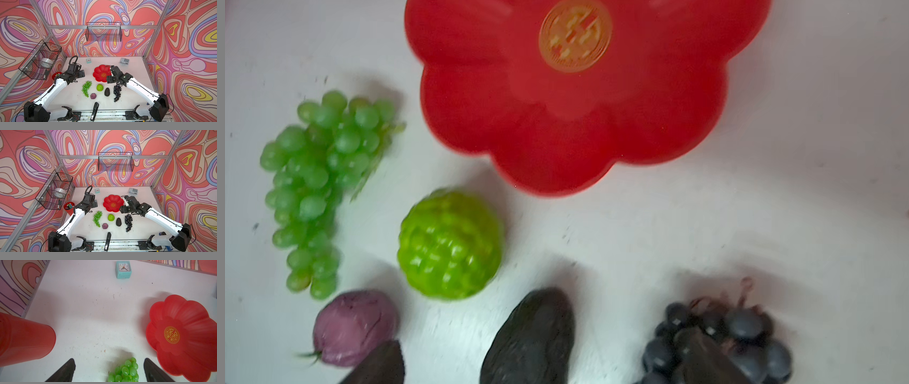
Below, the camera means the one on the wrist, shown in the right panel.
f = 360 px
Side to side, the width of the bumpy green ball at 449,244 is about 72 millimetres.
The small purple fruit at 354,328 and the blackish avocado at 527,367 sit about 139 millimetres from each other.
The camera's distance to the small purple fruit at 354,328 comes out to 269 millimetres.
